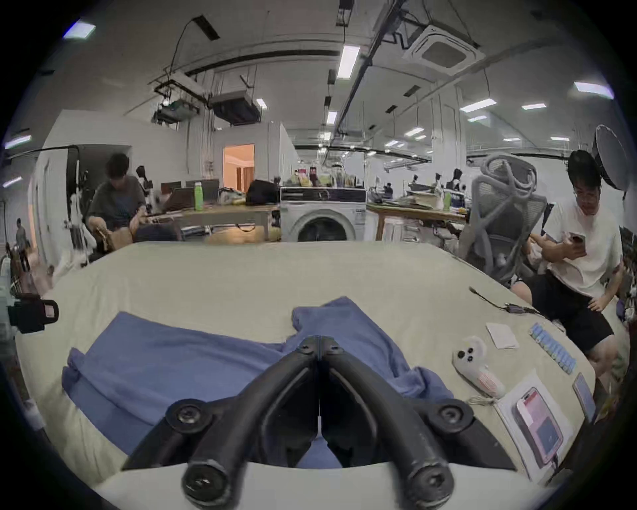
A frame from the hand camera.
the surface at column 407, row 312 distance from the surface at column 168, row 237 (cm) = 162
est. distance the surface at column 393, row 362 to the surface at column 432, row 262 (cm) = 58
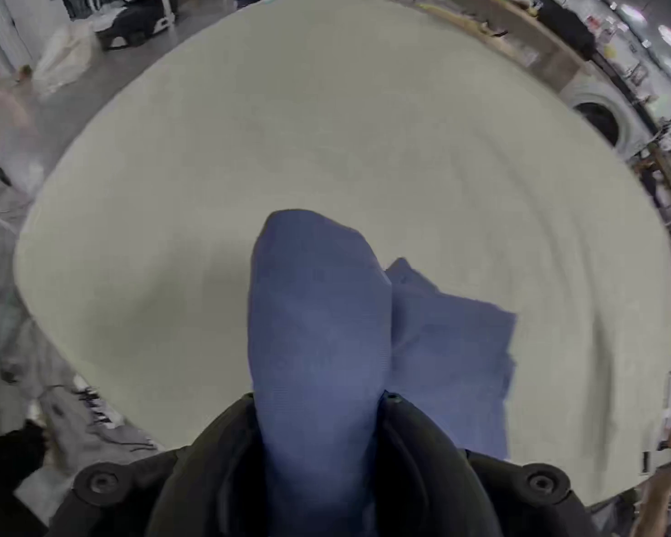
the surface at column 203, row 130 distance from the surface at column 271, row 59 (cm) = 16
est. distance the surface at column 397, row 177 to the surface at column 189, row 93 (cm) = 27
